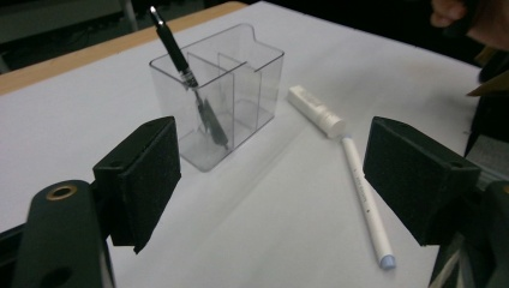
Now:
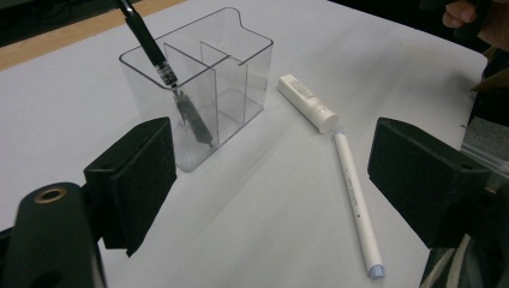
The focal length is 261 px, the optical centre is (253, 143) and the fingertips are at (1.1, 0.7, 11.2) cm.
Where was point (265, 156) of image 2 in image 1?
[277, 159]
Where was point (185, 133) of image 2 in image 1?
[203, 135]
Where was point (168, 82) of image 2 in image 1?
[191, 86]
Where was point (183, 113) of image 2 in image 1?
[203, 116]
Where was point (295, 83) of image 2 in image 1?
[304, 93]
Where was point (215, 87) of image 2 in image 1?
[233, 92]
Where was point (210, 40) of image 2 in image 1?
[227, 51]
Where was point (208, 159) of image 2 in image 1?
[223, 160]
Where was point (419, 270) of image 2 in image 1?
[430, 263]
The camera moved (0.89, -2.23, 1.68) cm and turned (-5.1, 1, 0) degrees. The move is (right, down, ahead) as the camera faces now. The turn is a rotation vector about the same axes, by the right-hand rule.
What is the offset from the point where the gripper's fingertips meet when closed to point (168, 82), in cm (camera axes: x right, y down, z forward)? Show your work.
Same point in image 1: (191, 86)
Lens distortion: small
Without the rotation = (191, 86) rotated by (5.1, -1, 0) degrees = (185, 61)
Shift in y = 61 - 82 = -21 px
Pixels from centre = 61 - 143 = -82 px
Depth = (focal length · move down - pixels from centre · move ahead) / shift = (261 · (-2.23) - (-82) · 1.68) / (-21) = (-582.03 - (-137.76)) / (-21) = -444.27 / (-21) = 21.2 cm
Right of the camera = (x - centre x) · depth / focal length = (168 - 253) · 21.2 / 261 = -6.9 cm
Down from the camera = (y - centre y) · depth / focal length = (82 - 143) · 21.2 / 261 = -5.0 cm
From the fingertips = (right, down, depth) - fingertips = (-6.9, -5.0, 21.2) - (1.1, 0.7, 11.2) = (-8.0, -5.7, 10.0) cm
Between the fingers? no
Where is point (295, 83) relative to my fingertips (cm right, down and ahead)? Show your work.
Same point in image 1: (304, 93)
Lens distortion: small
Without the rotation = (304, 93) rotated by (5.1, -1, 0) degrees = (300, 69)
Shift in y = 69 - 83 = -14 px
Pixels from centre = 69 - 143 = -74 px
Depth = (focal length · move down - pixels from centre · move ahead) / shift = (261 · (-2.23) - (-74) · 1.68) / (-14) = (-582.03 - (-124.32)) / (-14) = -457.71 / (-14) = 32.7 cm
Right of the camera ≈ 5.4 cm
Down from the camera ≈ -7.6 cm
From the fingertips = (right, down, depth) - fingertips = (5.4, -7.6, 32.7) - (1.1, 0.7, 11.2) = (4.3, -8.3, 21.5) cm
Between the fingers? no
